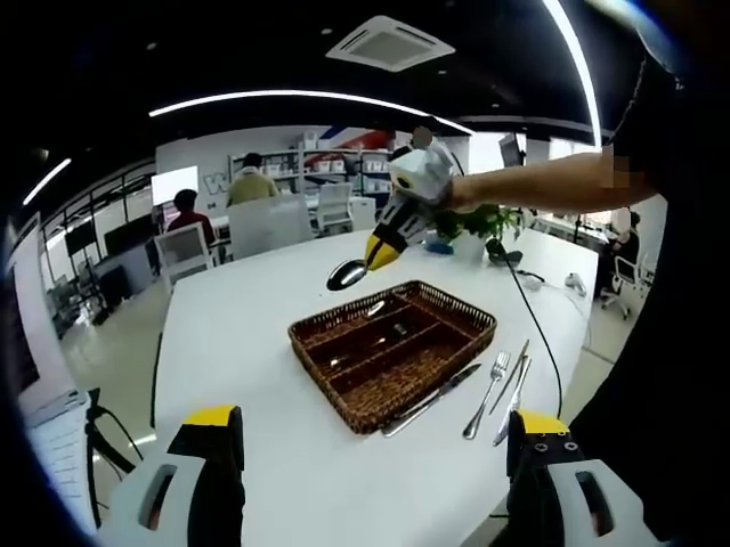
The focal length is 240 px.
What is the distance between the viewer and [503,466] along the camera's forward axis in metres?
0.231

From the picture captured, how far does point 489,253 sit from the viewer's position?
890 mm

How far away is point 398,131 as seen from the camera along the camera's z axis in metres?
5.324

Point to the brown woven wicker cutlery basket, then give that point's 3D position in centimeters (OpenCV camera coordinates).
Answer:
(394, 351), at (2.4, 9.2, 40.0)

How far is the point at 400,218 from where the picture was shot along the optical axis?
339mm

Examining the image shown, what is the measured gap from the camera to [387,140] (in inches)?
215.69

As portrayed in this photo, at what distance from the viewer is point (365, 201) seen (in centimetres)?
311.6

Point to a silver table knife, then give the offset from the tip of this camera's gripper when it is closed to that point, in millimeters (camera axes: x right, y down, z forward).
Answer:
(434,401), offset (87, 113, 222)

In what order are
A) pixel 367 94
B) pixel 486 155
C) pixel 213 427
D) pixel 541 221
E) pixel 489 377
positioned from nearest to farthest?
pixel 213 427
pixel 489 377
pixel 541 221
pixel 367 94
pixel 486 155

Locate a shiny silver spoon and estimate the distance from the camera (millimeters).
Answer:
(347, 274), 331 millimeters

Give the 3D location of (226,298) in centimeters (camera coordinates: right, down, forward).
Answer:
(-48.4, 0.2, 65.0)

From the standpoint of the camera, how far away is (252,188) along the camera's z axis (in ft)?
6.263

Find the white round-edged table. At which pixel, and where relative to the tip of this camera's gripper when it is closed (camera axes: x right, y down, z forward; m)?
[228, 342], offset (-0.340, 0.052, 0.339)

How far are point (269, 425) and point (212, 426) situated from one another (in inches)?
11.24

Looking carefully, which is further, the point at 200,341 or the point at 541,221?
the point at 541,221

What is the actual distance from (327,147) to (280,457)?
19.532 ft

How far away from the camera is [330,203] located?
2.731 meters

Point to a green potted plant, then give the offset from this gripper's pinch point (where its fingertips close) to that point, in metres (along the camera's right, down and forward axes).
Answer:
(485, 222), offset (0.359, -0.302, 0.608)

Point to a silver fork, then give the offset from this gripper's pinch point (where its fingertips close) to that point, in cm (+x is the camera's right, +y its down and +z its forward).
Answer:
(495, 374), offset (21.3, 9.0, 26.3)

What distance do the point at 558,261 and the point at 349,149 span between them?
545.4 cm

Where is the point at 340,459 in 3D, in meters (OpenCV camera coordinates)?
(-0.051, 0.211, 0.259)

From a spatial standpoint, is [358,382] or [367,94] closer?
[358,382]

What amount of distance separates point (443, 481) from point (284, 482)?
19.8 cm
